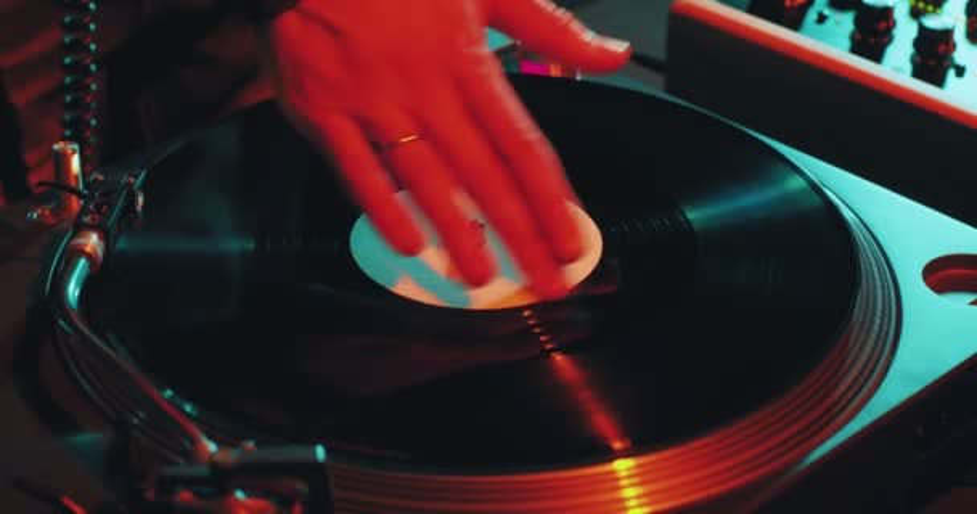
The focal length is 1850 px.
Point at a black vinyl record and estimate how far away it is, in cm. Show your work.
Location: (484, 379)
Edge pixels: (92, 309), (857, 283)
Size in the image = √((857 − 92)² + (309 − 283)²) = 765 px
Actual size ≈ 29.8 cm
Depth = focal length × actual size ÷ size in the image = 1850 × 29.8 ÷ 765 = 72.1 cm
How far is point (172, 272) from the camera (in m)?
0.738
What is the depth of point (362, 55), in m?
0.673
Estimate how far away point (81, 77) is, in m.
0.792
